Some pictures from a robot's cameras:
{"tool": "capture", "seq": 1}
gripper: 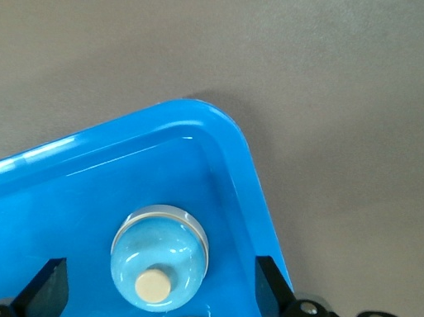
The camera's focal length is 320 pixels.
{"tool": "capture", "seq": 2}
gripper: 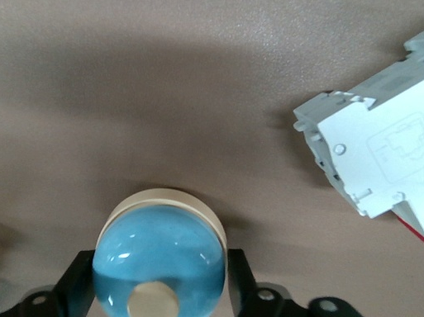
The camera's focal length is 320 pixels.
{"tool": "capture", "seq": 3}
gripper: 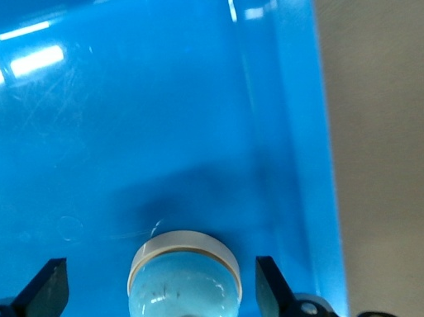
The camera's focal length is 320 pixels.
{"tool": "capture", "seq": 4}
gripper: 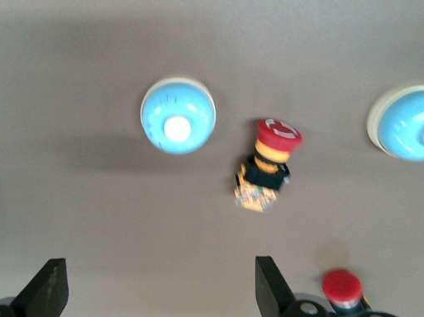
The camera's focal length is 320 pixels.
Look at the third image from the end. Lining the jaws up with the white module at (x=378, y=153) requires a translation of 3 inches right and 2 inches up.
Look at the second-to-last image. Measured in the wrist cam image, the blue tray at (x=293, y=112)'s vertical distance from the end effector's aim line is 3 inches up.
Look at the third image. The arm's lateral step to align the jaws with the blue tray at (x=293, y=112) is 2 inches right.
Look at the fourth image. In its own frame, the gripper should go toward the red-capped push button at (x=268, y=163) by 3 inches right and 1 inch up.
